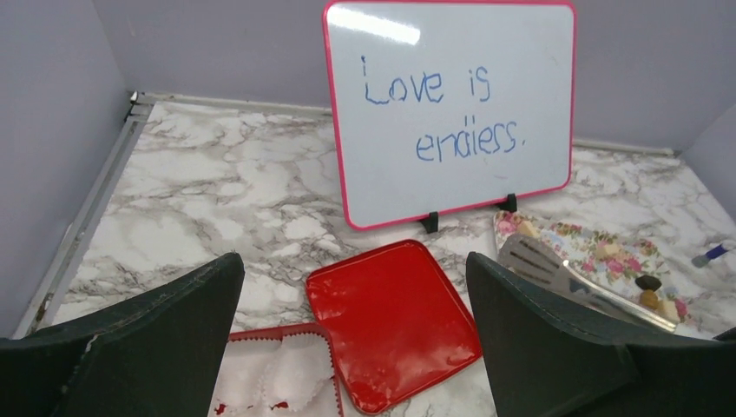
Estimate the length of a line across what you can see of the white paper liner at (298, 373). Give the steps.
True size: about 5.9 cm
Edges: (274, 360), (322, 387)
Size in the image = sqrt((322 - 274)^2 + (387 - 360)^2) = 55 px
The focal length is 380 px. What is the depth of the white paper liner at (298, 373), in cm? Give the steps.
Distance = focal length * true size / size in the image = 380 * 5.9 / 55 = 40.8 cm
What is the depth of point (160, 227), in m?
0.495
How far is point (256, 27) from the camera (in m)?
0.591
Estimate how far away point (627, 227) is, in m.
0.669
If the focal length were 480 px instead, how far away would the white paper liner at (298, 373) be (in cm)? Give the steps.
Distance = focal length * true size / size in the image = 480 * 5.9 / 55 = 51.5 cm
